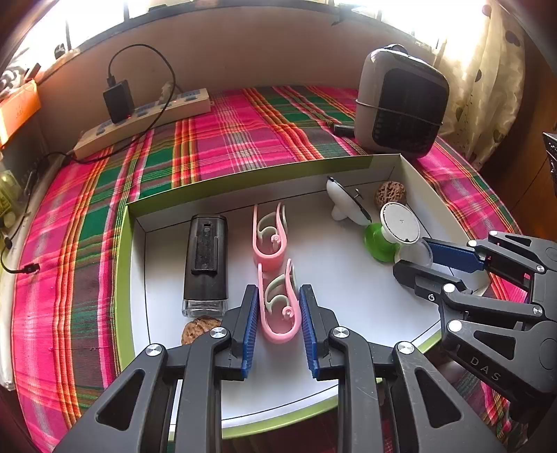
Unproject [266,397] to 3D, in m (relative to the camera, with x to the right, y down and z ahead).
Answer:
(-0.006, 0.088, 0.095)

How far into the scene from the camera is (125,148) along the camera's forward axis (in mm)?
237

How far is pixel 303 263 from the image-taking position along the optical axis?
5.69 inches

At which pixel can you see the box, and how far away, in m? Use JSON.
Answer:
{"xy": [138, 264], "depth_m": 0.125}

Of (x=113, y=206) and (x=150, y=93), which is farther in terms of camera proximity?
(x=150, y=93)

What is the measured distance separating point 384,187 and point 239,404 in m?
0.188

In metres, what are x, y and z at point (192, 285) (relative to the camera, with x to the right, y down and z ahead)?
(-0.047, 0.026, 0.109)

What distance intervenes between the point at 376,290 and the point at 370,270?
0.016m

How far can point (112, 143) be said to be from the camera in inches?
9.63

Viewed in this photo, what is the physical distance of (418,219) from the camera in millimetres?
173

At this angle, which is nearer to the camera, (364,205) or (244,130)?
(364,205)

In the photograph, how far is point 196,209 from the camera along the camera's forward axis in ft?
0.499

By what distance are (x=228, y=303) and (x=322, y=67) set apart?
1.673 ft

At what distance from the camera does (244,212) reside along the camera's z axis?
166 millimetres

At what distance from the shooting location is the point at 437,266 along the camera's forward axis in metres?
0.145

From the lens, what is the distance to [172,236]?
0.496ft

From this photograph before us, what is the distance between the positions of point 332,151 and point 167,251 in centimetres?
20.0

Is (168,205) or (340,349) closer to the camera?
(340,349)
